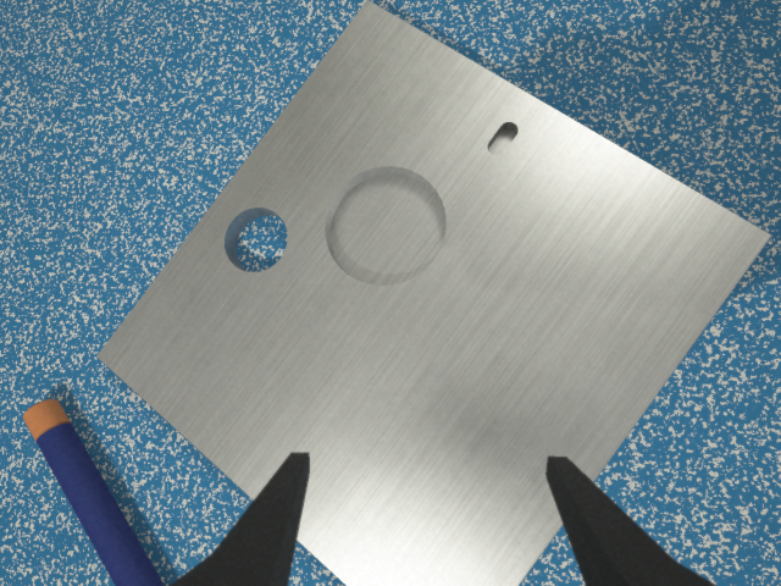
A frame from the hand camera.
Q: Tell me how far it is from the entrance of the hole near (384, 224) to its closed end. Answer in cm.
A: about 1 centimeter
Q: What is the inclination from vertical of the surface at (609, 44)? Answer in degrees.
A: about 90°
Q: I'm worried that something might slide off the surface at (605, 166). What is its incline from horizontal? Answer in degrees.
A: about 0°
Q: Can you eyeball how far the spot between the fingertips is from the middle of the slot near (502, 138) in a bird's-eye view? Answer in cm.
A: about 12 centimeters
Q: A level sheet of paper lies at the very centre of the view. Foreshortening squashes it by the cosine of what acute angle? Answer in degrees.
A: about 14°
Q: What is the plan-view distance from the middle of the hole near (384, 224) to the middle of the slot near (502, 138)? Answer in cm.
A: about 6 centimeters
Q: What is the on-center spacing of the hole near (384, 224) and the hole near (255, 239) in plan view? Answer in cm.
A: about 6 centimeters
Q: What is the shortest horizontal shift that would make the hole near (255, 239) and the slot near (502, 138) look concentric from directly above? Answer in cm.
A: about 12 centimeters
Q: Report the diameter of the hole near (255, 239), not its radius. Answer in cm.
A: about 3 centimeters
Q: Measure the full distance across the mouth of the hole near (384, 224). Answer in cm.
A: about 5 centimeters
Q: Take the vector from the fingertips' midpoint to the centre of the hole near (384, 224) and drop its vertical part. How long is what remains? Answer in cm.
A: about 9 centimeters
